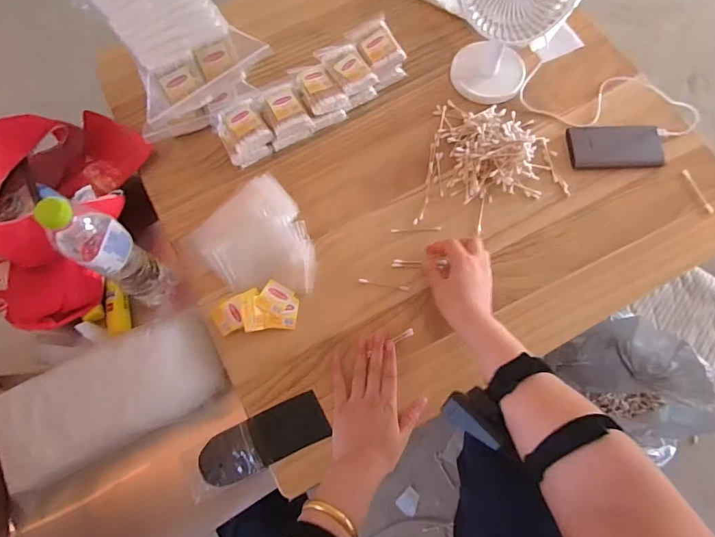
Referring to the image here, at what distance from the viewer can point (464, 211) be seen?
0.621m

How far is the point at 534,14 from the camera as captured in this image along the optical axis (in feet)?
1.936

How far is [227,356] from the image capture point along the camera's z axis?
0.554m

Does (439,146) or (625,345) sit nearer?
(439,146)

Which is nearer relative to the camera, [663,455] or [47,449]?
[47,449]

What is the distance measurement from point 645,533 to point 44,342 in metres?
0.735

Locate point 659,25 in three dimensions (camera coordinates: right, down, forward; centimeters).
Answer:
(107.9, -86.0, 158.7)

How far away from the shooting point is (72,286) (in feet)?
1.841

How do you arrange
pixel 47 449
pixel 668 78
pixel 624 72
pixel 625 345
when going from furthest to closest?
pixel 668 78 > pixel 625 345 > pixel 624 72 > pixel 47 449

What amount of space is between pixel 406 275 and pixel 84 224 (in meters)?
0.392

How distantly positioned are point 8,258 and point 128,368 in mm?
195

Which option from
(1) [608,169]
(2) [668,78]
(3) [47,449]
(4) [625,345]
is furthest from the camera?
(2) [668,78]

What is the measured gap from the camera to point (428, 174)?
64.1 cm

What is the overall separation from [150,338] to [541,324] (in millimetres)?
519

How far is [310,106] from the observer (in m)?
0.628

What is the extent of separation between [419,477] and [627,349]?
1.752 ft

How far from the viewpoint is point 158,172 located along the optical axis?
0.663 metres

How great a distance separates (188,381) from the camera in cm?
57.4

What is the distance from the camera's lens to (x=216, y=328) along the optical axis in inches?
22.10

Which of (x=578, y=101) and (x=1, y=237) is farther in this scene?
(x=578, y=101)

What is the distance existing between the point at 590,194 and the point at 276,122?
0.462 m

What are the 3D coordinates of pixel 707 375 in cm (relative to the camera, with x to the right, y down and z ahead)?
(68.5, 21.2, 82.3)

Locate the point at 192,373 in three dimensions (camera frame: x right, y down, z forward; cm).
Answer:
(-22.5, 14.5, 57.8)
